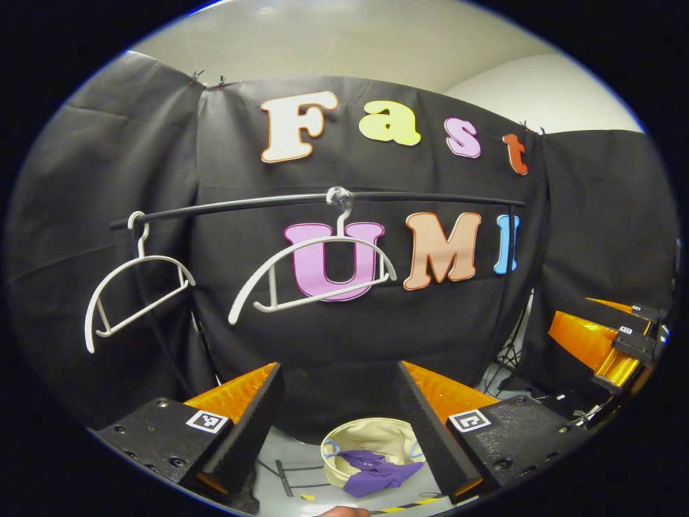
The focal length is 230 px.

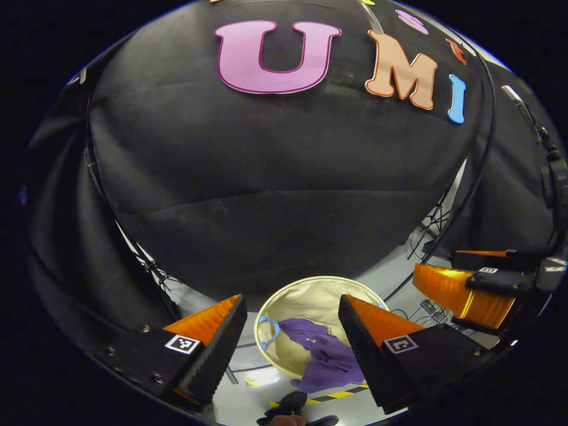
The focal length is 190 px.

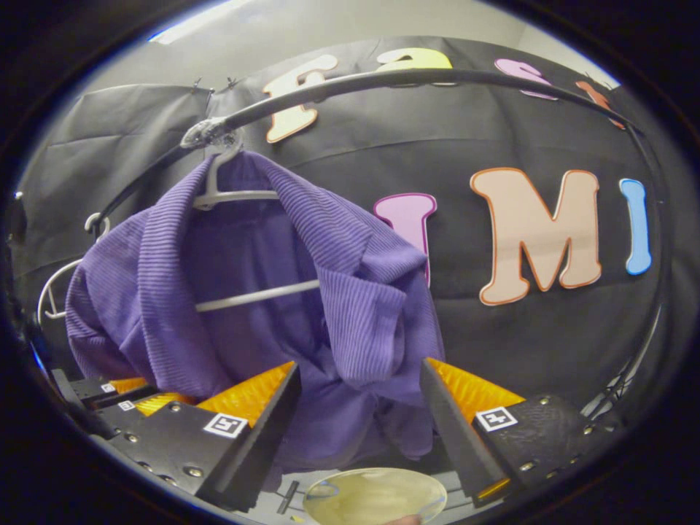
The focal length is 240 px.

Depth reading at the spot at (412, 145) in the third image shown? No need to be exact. Somewhere near 17 in.
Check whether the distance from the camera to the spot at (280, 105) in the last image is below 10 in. Yes
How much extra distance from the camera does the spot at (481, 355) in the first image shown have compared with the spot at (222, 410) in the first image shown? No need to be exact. It's 32 in farther away.
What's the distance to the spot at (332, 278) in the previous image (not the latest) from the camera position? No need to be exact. Around 19 in.
